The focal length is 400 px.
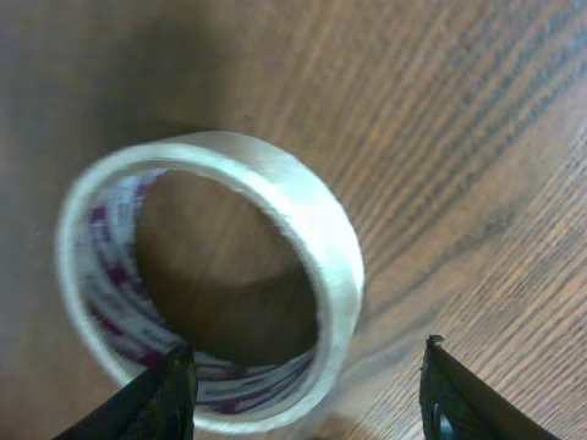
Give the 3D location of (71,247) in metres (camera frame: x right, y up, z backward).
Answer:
(-0.065, -0.008, -0.119)

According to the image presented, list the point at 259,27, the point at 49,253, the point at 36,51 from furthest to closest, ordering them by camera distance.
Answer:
the point at 49,253
the point at 36,51
the point at 259,27

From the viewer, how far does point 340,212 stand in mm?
114

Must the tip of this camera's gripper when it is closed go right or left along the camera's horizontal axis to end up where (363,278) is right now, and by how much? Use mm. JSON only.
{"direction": "right", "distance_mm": 18}

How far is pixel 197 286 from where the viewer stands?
0.142m

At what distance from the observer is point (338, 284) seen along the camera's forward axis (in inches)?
4.04

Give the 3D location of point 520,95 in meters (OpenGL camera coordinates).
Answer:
(0.054, 0.030, -0.092)

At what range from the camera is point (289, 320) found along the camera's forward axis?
13.4 centimetres

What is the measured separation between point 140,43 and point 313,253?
0.272 ft

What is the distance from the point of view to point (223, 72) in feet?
0.375

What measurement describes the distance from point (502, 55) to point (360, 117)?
0.037 meters

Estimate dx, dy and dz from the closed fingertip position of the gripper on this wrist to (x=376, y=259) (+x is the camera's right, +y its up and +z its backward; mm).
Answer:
(21, 23, -22)

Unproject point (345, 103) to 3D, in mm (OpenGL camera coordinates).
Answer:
(14, 31, -106)

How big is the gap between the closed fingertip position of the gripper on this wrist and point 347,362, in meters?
0.041

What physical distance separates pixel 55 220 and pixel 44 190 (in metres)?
0.012

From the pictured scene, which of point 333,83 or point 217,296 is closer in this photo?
point 333,83

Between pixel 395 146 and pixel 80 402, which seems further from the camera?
pixel 80 402

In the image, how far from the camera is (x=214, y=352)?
149 mm

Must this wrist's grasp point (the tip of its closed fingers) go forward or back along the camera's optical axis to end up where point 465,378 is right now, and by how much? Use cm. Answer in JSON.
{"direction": "back", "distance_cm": 2.1}

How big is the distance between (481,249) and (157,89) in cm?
10.6

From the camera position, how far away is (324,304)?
0.100m

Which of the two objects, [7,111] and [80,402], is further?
[80,402]

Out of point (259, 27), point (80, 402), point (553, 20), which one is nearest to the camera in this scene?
point (553, 20)

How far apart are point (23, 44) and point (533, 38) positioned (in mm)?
153

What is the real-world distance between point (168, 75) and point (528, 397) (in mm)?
145

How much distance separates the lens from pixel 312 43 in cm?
10.4

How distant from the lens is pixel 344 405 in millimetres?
137
